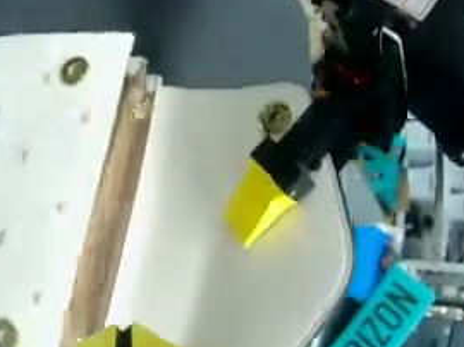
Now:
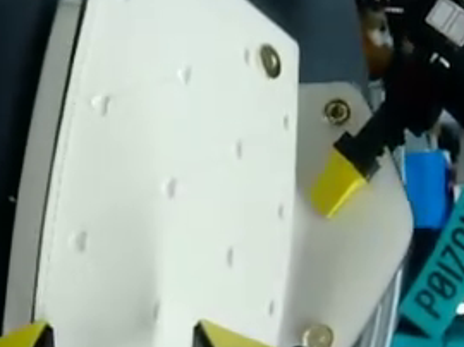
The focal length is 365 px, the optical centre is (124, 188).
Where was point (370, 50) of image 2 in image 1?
hidden
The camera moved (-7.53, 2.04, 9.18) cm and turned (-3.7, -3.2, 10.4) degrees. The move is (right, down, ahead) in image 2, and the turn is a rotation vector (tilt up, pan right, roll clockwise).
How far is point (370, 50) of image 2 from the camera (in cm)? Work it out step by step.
Same point in image 1: hidden, so can't triangulate
Depth ≈ 160.8 cm
